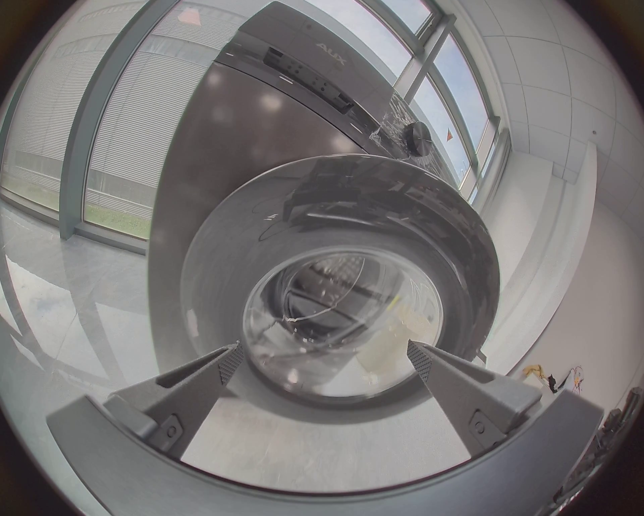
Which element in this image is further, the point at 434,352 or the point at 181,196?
the point at 181,196

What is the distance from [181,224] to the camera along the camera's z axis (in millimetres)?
170

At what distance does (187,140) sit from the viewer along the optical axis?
131 mm

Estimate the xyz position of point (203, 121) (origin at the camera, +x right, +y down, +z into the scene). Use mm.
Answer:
(-121, -139, 128)

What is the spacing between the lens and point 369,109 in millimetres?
176

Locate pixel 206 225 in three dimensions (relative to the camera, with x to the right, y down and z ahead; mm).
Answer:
(-121, -33, 161)

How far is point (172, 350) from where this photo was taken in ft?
0.80

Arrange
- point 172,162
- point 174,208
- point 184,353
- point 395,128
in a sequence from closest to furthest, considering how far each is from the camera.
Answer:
point 172,162
point 174,208
point 395,128
point 184,353

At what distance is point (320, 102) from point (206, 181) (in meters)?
0.16

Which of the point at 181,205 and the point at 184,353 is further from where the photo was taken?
the point at 184,353

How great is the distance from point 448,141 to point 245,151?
75.11 inches

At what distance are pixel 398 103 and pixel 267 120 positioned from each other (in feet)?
0.64

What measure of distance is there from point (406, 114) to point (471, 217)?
0.19m

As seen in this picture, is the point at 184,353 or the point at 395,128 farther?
the point at 184,353

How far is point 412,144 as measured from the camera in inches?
8.81

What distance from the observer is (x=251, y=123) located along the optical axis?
14.9cm

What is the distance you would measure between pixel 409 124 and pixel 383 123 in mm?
60

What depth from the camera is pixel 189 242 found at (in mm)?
184

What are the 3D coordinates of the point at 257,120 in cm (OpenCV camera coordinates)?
(-6.9, -14.5, 14.9)

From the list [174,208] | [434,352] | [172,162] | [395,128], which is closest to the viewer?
[434,352]

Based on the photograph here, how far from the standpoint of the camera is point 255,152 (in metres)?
0.17

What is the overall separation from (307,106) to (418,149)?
18.6cm

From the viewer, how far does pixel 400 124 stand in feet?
0.67
